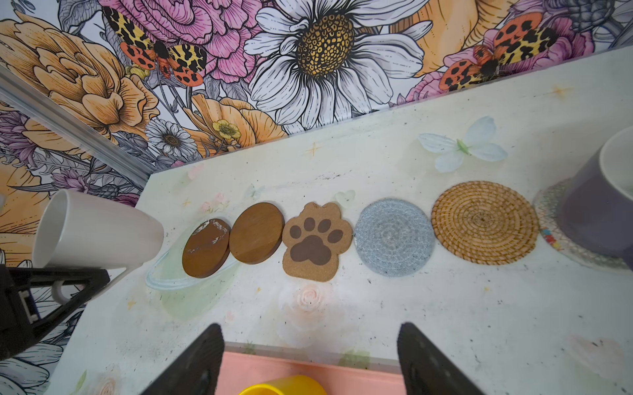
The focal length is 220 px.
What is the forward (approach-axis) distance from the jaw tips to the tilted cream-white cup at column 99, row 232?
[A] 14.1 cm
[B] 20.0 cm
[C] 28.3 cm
[A] 14.1 cm
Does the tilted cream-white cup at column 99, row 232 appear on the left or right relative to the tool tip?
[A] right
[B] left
[B] left
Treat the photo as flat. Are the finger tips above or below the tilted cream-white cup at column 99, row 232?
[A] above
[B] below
[B] below
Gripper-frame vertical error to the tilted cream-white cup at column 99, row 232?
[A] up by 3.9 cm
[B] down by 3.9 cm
[B] down by 3.9 cm
